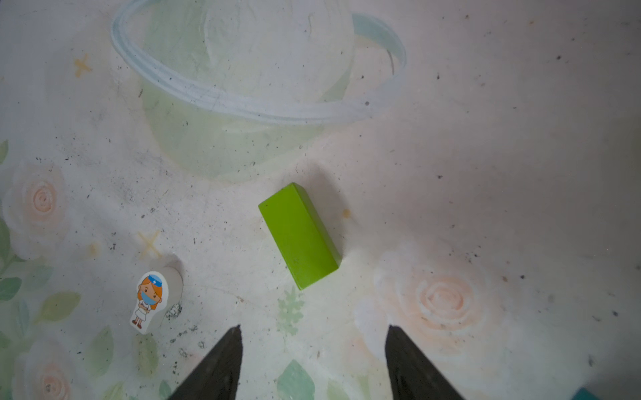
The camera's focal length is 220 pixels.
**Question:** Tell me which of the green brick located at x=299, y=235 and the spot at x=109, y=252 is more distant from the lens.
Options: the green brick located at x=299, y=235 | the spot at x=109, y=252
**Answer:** the spot at x=109, y=252

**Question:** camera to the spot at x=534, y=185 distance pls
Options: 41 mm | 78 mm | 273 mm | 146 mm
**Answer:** 146 mm

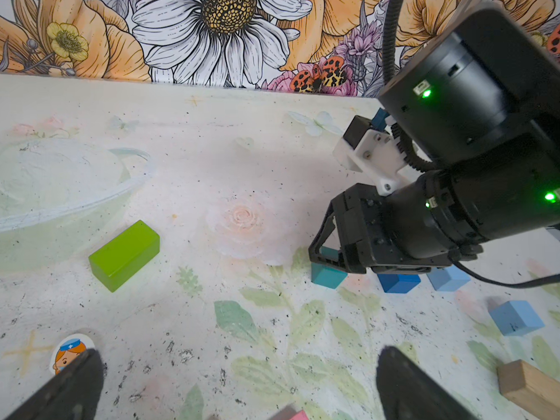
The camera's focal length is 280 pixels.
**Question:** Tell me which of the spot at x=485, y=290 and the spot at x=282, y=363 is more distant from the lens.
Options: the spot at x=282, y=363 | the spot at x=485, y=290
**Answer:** the spot at x=485, y=290

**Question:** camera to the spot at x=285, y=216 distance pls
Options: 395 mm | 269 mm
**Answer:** 395 mm

